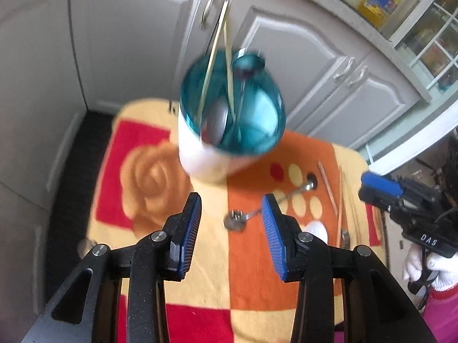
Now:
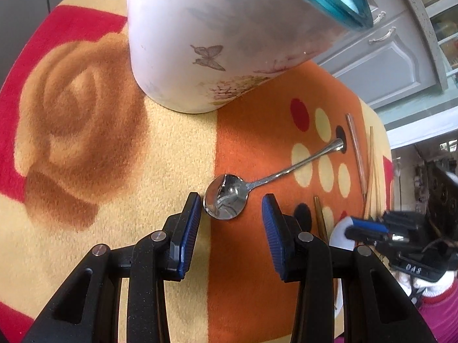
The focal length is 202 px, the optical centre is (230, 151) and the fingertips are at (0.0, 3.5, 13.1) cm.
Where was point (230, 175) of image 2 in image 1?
[235, 210]
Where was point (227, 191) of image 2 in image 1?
[235, 218]
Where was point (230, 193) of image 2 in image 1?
[236, 219]
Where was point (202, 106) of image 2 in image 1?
[219, 180]
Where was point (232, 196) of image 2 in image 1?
[238, 220]
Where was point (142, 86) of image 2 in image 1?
[188, 172]
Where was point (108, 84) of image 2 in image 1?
[170, 171]
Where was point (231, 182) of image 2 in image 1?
[237, 214]
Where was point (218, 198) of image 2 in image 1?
[230, 221]
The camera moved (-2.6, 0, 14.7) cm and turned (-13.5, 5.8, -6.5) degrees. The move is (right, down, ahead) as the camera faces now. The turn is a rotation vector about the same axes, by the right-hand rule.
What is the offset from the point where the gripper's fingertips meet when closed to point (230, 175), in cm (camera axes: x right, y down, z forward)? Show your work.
Match in image 1: (235, 210)
Lens distortion: small
Corrected for the turn = (235, 210) rotated by (13.5, -5.8, 6.5) degrees = (211, 160)
Shift in x = 211 - 230 = -19 px
Pixels from centre = 211 - 230 = -19 px
Depth = (focal length * move right - pixels from centre * move ahead) / shift = (202 * (-2.6) - (-19) * 14.7) / (-19) = (-525.2 - (-279.3)) / (-19) = -245.9 / (-19) = 12.9 cm
Right of the camera = (x - centre x) * depth / focal length = (230 - 230) * 12.9 / 202 = 0.0 cm
Down from the camera = (y - centre y) * depth / focal length = (175 - 151) * 12.9 / 202 = 1.5 cm
From the fingertips = (right, down, depth) - fingertips = (0.0, 1.5, 12.9) - (0.0, 3.5, 13.1) = (0.0, -2.0, -0.2) cm
Is that point where the fingertips would close? no
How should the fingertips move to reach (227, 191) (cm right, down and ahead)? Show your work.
Match in image 1: (235, 218)
Lens distortion: too large to triangulate
Estimated depth ~ 13.1 cm
Right of the camera = (x - centre x) * depth / focal length = (227 - 230) * 13.1 / 202 = -0.2 cm
Down from the camera = (y - centre y) * depth / focal length = (191 - 151) * 13.1 / 202 = 2.6 cm
From the fingertips = (right, down, depth) - fingertips = (-0.2, 2.6, 13.1) - (0.0, 3.5, 13.1) = (-0.2, -0.9, 0.0) cm
Is that point where the fingertips would close? yes
